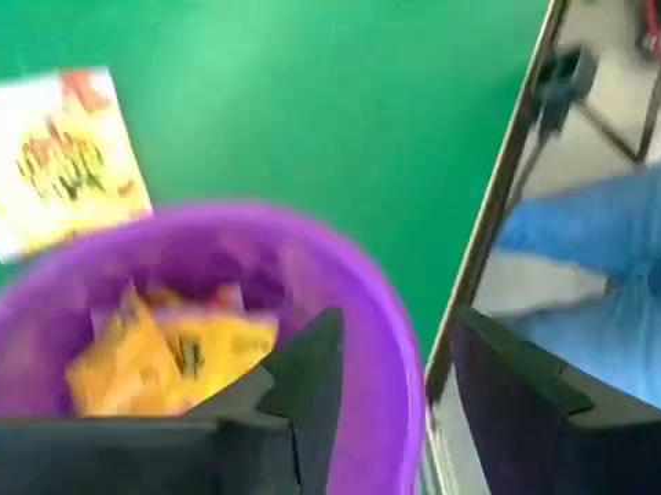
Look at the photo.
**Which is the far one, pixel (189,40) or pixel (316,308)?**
My answer is pixel (189,40).

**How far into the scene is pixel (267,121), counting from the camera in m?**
Estimated at 0.302 meters.

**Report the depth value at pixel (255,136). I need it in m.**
Maybe 0.298 meters.

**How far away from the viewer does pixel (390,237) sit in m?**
It's 0.345 meters away.

